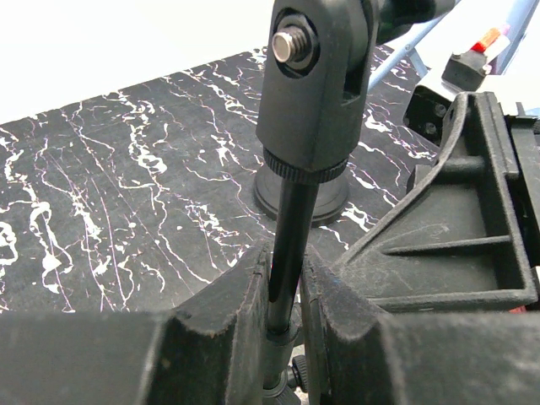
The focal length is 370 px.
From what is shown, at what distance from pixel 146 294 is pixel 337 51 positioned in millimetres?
313

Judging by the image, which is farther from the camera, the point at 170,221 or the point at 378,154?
the point at 378,154

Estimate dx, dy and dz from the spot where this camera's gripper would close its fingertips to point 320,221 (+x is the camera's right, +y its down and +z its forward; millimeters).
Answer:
(49, 2, 246)

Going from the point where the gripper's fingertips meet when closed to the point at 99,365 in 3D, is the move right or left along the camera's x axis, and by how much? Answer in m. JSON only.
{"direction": "left", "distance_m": 0.021}

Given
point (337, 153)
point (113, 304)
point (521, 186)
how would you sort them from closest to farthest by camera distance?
point (337, 153)
point (521, 186)
point (113, 304)

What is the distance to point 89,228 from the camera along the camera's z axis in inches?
15.13

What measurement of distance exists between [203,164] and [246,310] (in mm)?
394

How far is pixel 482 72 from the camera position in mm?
202

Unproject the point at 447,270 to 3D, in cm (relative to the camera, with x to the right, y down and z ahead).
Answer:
(7.2, 2.7, 14.2)

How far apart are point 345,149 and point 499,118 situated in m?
0.115

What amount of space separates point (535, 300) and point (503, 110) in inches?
3.39

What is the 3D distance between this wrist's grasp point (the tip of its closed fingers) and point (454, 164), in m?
0.083

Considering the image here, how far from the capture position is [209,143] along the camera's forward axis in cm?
48.6

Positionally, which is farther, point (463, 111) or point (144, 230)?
point (144, 230)

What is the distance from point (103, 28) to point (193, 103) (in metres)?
0.158

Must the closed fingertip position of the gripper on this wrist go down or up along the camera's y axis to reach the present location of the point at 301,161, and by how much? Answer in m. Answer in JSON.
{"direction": "up", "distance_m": 0.028}

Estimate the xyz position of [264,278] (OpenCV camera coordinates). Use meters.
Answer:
(-0.001, 0.022, 0.108)

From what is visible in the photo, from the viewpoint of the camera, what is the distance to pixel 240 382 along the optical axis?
0.203ft

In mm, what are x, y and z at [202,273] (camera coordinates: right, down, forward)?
(-64, 68, 353)

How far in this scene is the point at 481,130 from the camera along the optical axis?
0.156 metres

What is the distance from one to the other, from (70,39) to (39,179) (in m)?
0.210

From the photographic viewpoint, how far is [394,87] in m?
0.615

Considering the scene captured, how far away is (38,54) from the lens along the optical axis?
1.622ft

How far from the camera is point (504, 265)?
0.134 meters

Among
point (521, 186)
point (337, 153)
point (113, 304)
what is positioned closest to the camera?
point (337, 153)

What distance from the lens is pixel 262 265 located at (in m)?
0.114

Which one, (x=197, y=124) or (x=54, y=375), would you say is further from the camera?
(x=197, y=124)
